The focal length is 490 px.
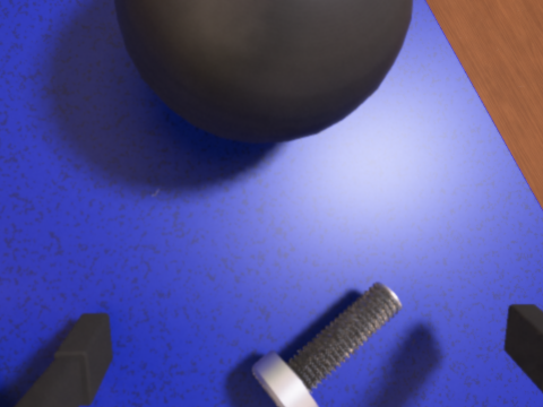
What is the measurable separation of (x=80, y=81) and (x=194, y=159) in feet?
0.123

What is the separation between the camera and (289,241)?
0.463ft

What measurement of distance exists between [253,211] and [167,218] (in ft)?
0.078

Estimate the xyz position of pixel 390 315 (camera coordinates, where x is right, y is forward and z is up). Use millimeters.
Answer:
(31, 133, -30)

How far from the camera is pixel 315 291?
0.462ft

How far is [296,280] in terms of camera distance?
14.0cm

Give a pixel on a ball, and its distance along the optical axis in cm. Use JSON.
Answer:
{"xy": [264, 13], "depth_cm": 8.2}

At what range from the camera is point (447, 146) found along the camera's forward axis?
0.156 metres

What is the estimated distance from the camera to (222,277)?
0.136 meters

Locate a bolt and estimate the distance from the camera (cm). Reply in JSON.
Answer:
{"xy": [324, 354], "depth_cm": 12.5}

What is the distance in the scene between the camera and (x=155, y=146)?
136 millimetres

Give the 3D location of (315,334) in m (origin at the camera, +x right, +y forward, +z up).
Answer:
(0.012, 0.139, -0.036)

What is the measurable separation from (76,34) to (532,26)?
4.542 feet

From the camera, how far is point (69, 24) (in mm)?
135

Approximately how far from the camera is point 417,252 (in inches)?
5.88

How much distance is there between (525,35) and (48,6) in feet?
4.467
